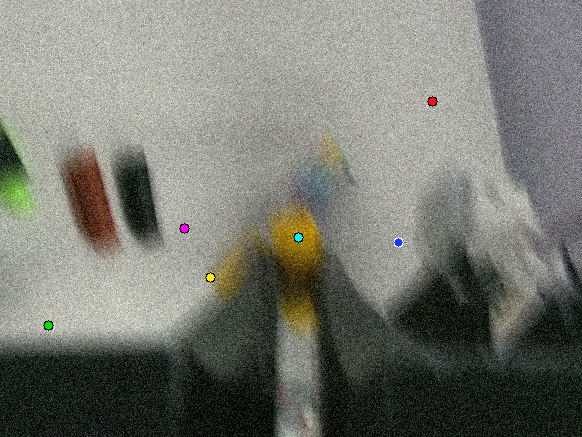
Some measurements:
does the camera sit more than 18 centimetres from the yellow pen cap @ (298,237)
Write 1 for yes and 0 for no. 0
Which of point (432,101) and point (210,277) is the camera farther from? point (432,101)
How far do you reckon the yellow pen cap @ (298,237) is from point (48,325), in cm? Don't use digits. fourteen centimetres
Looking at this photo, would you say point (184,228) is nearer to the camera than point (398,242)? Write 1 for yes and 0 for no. 1
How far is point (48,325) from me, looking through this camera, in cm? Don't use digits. twenty-two centimetres
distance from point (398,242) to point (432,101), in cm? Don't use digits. seventeen centimetres
